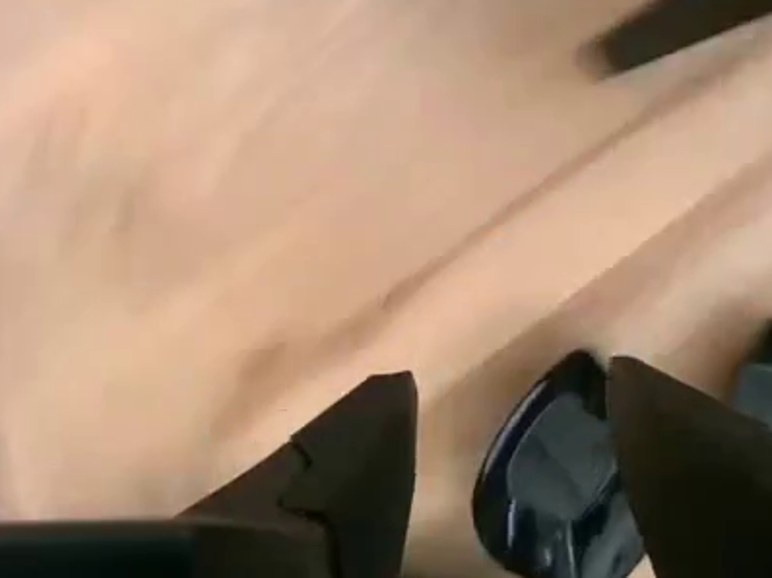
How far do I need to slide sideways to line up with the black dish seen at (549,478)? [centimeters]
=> 3.0 cm right.
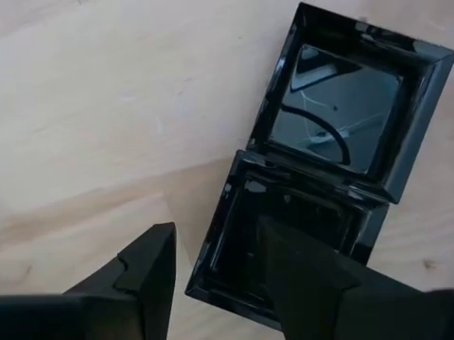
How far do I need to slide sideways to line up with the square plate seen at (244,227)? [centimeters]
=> 1.6 cm right.
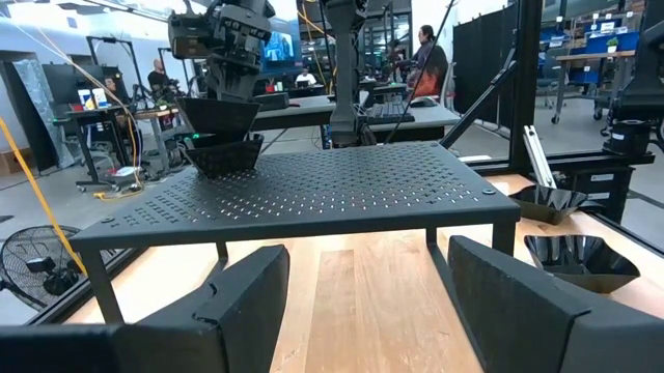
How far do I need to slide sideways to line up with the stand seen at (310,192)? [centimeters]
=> 3.2 cm left.
